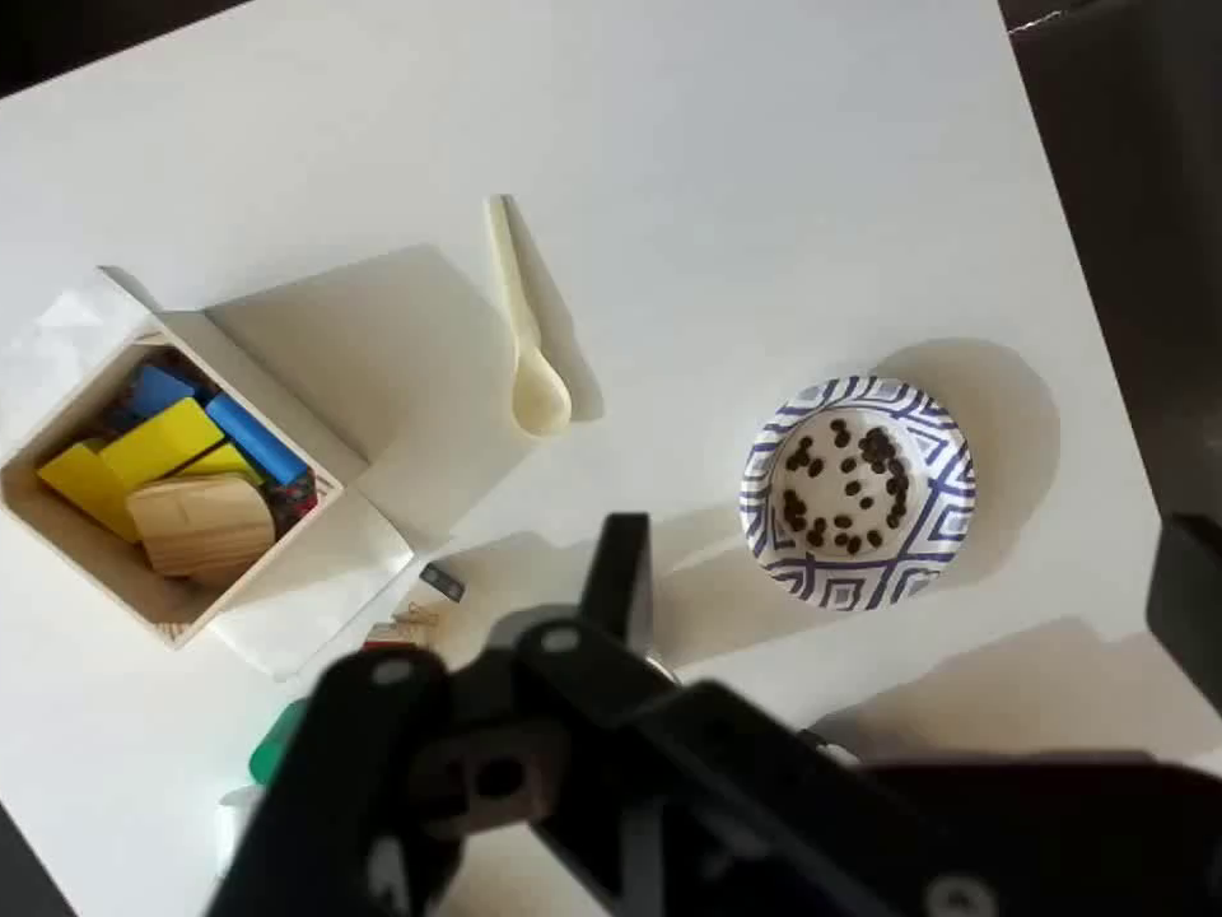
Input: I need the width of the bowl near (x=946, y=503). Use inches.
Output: ~6.0 in
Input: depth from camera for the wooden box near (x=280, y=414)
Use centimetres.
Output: ~52.3 cm
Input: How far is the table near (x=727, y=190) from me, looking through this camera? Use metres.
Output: ~0.572 m
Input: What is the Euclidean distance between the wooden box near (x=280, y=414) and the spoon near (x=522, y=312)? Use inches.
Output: ~5.8 in
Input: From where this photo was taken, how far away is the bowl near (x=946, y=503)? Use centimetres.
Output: ~60.0 cm
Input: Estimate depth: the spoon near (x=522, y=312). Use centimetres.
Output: ~56.4 cm
